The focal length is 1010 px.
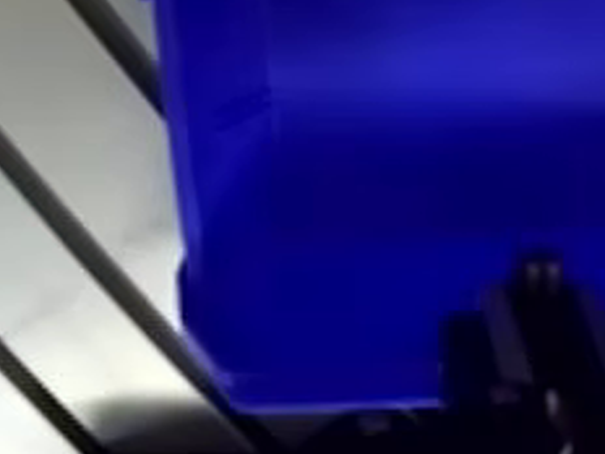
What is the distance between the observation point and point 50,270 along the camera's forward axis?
11.77 inches

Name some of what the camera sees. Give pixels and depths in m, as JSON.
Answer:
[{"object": "blue bin", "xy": [301, 118], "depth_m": 0.274}]

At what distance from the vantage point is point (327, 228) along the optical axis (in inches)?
11.15

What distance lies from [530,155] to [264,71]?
77 mm

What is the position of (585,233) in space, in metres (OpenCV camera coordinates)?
(0.079, 0.002, 0.274)

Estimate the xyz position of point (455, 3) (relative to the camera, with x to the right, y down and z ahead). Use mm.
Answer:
(40, -59, 257)

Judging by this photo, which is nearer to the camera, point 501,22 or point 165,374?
point 501,22

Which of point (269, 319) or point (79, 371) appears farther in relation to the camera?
point (79, 371)

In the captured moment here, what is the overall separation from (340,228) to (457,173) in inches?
1.43

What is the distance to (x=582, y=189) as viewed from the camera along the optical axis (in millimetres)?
274

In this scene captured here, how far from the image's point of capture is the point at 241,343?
24.3 centimetres

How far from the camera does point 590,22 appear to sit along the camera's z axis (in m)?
0.26

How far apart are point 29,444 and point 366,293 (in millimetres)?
141

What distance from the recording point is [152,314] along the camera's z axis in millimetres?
307

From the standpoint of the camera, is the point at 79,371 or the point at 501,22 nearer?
the point at 501,22

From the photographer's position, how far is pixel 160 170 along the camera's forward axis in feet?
0.93

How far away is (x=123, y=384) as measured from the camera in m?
0.32
